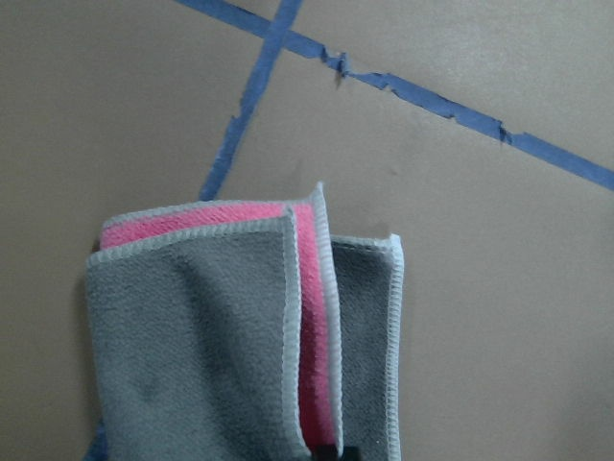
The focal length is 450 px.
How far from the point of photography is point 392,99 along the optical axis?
232 mm

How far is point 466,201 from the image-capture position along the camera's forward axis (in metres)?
0.233

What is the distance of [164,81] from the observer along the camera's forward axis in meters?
0.220

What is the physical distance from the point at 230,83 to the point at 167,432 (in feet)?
0.537

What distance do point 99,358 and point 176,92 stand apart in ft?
0.423

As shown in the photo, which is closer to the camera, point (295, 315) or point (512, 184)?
point (295, 315)

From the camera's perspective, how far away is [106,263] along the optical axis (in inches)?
7.65

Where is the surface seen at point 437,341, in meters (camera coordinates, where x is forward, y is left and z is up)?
(0.228, -0.066, -0.055)

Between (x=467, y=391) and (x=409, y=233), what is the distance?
0.086 m

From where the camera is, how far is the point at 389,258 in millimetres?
204

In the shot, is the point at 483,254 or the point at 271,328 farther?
the point at 483,254

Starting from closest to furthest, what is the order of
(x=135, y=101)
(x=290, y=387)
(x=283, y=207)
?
(x=290, y=387), (x=283, y=207), (x=135, y=101)

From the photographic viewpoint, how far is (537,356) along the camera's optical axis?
23.3 cm

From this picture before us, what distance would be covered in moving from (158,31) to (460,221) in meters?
0.180

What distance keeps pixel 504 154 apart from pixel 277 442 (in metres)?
0.180

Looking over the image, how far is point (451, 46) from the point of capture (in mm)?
237

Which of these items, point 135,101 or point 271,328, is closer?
point 271,328

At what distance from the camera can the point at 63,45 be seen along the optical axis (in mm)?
215

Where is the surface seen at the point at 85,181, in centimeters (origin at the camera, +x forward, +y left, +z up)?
(21.3, 10.6, 2.4)

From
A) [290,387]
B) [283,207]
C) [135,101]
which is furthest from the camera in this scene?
[135,101]

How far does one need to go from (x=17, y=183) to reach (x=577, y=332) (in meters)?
0.290

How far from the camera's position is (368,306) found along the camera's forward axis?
20.3 cm

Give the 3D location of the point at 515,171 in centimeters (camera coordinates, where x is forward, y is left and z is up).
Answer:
(23.7, -11.0, 3.3)
